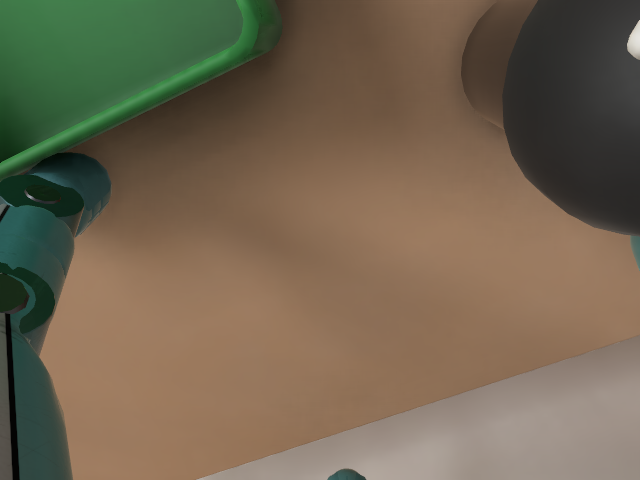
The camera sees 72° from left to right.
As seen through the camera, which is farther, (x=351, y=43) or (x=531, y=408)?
(x=531, y=408)

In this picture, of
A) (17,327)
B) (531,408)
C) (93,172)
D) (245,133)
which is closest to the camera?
(17,327)

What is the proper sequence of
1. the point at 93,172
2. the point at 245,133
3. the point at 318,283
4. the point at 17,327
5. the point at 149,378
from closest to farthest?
the point at 17,327
the point at 93,172
the point at 245,133
the point at 318,283
the point at 149,378

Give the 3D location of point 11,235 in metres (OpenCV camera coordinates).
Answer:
(-0.058, -0.001, 0.083)

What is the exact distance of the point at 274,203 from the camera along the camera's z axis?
15.7cm

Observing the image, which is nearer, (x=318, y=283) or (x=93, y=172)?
(x=93, y=172)

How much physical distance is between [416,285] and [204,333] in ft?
0.288

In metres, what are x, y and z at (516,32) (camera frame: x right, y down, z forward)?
(0.044, -0.046, 0.099)

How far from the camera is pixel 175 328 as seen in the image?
0.181 meters

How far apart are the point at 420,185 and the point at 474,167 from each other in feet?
0.061

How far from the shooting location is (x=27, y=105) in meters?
0.141

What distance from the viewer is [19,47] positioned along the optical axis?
0.438ft

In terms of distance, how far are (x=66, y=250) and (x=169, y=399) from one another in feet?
0.415

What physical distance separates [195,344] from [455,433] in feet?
0.578

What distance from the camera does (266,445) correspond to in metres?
0.209

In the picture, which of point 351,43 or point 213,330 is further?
point 213,330

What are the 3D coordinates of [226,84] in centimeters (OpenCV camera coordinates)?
(-3.0, -4.9, 14.0)

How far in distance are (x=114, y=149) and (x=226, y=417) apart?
12.6 cm

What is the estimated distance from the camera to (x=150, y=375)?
19.2 centimetres

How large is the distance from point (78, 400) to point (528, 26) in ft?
0.720

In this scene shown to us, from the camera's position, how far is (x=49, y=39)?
13.2cm

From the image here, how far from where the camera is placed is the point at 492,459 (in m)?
0.246

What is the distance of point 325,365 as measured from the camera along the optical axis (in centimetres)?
18.7
